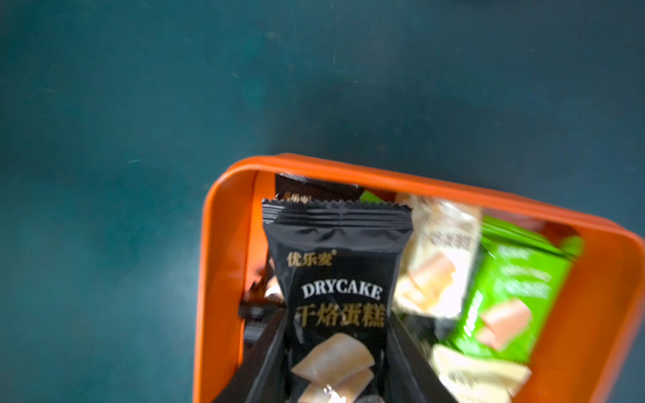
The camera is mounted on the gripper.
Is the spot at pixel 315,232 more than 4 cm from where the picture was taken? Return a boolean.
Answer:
true
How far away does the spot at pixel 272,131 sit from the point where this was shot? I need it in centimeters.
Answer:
Close to 14.3 cm.
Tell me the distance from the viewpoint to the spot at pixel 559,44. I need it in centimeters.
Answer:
I'd estimate 13.2 cm.
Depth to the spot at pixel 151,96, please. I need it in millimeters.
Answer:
The camera is 141 mm from the spot at pixel 151,96.
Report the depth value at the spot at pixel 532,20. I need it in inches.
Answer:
It's about 5.1 in away.
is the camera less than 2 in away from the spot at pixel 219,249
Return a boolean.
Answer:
false
